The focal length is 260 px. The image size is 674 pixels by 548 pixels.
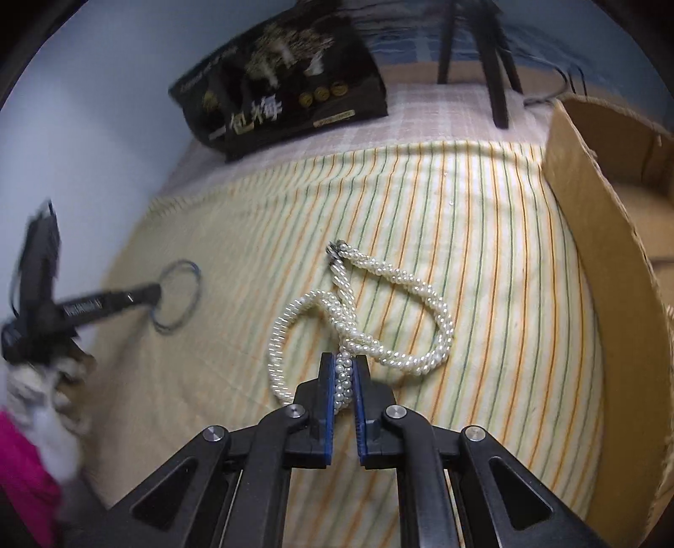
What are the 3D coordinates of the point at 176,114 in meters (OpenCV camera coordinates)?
(-0.341, -0.376, 0.366)

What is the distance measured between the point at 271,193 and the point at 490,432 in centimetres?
23.8

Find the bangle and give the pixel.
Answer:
(185, 295)

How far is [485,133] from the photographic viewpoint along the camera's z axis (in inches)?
6.61

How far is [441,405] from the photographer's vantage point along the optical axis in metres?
0.105

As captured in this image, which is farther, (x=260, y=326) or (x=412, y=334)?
(x=260, y=326)

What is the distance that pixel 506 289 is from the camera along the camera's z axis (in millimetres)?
114

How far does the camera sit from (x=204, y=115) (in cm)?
23.4

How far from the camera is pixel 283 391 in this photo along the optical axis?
0.446ft

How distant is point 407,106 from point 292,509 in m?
0.355

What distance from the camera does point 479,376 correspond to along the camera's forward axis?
0.340 ft

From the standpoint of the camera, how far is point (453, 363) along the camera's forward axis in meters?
0.111

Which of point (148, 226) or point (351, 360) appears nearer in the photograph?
point (351, 360)

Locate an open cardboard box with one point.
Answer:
(598,236)

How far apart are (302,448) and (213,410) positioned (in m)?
0.120

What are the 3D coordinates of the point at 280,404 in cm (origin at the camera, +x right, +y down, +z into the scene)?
(-3.3, 6.3, 13.5)

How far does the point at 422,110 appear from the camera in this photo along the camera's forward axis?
0.209 m

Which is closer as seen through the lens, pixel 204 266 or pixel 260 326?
pixel 260 326

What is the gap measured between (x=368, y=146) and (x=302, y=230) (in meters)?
0.103

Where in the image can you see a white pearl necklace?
[421,304]
